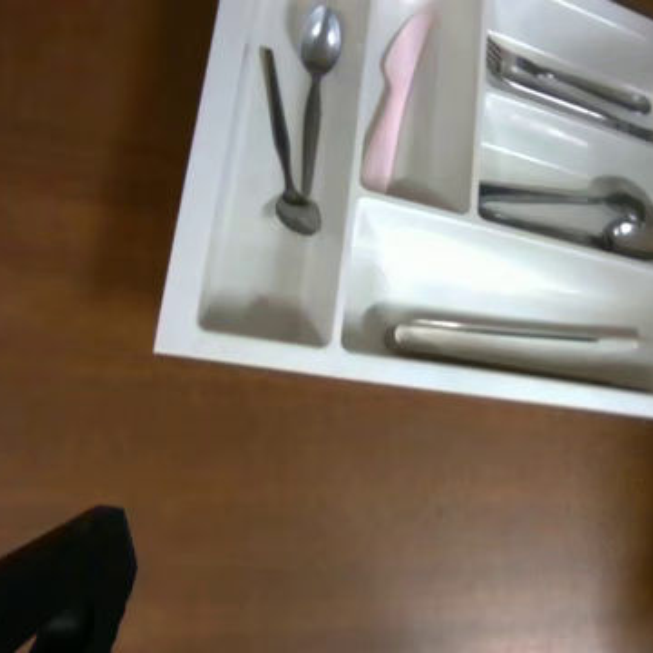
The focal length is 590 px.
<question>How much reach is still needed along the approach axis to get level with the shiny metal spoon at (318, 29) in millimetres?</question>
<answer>That'd be 375 millimeters.</answer>
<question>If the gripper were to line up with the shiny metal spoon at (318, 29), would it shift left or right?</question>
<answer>Left, that's it.</answer>
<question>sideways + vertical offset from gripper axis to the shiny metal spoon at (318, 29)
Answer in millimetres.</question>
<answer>Move the gripper 66 millimeters left and 79 millimeters up.</answer>
